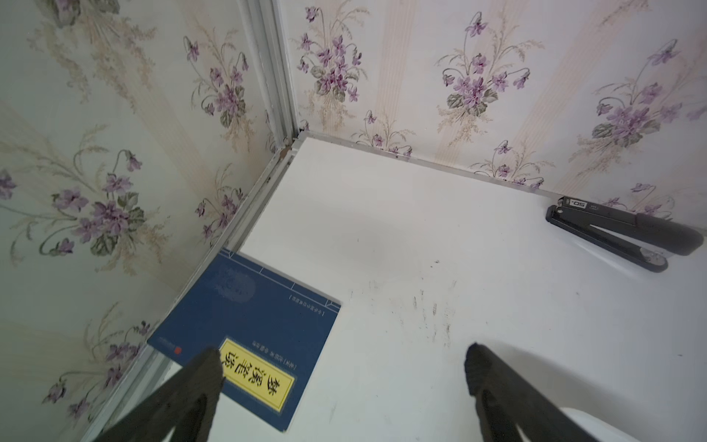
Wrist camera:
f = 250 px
If you covered the right half of this photo with your hand, would most of the black stapler still be visible?

no

Which answer, left or right, is the true side of the gripper where the black stapler sits in the camera view?

right

